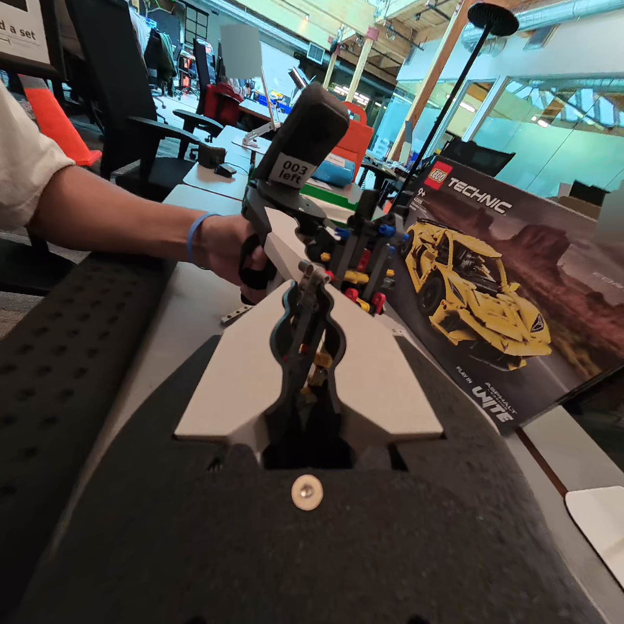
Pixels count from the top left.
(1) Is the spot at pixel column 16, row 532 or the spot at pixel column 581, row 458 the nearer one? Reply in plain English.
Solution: The spot at pixel column 16, row 532, I think.
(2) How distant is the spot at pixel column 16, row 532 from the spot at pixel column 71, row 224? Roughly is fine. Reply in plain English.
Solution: ~12in
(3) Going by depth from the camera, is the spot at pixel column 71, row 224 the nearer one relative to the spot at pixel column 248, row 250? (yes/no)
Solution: no
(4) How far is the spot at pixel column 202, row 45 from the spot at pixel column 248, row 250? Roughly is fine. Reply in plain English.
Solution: Close to 136in.
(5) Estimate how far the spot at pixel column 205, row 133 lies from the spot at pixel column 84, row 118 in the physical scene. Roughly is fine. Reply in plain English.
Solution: That's roughly 46in.
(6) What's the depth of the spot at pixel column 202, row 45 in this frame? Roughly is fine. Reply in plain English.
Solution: Around 96in.
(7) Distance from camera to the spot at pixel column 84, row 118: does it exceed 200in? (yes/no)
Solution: no
